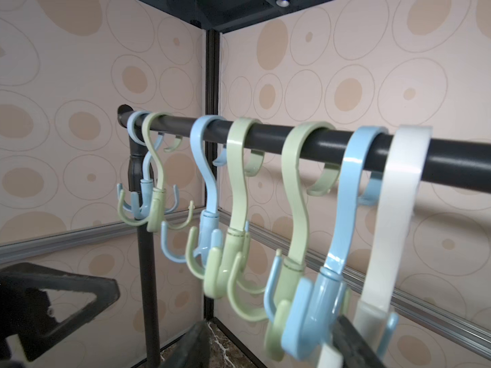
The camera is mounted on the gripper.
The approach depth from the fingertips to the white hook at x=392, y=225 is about 0.017m.
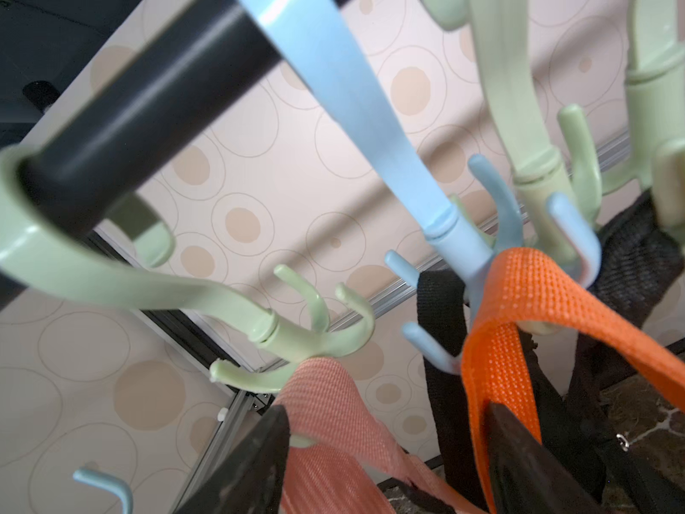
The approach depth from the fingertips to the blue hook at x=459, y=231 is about 0.021m.
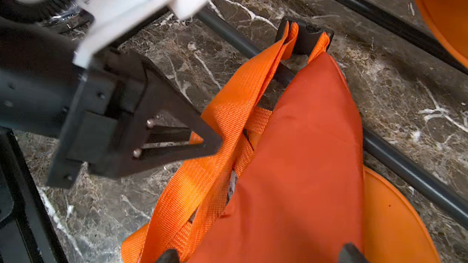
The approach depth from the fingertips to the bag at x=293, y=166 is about 0.111m.
